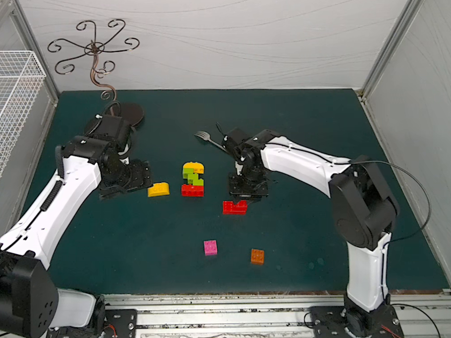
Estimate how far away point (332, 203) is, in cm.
53.6
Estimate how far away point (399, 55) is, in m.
1.10
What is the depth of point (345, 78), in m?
1.25
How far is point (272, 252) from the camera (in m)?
0.87
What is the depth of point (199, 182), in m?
0.97
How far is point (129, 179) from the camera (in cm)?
72.2
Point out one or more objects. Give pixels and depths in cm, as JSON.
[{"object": "orange brick", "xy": [257, 255], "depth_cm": 84.1}, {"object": "small red brick", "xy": [188, 190], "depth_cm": 95.9}, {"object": "long red brick", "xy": [231, 208], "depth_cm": 92.2}, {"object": "brown metal hook stand", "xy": [132, 114], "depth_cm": 113.9}, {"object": "pink brick", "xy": [211, 247], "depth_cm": 85.7}, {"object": "silver metal spoon", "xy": [204, 136], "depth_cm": 110.2}]
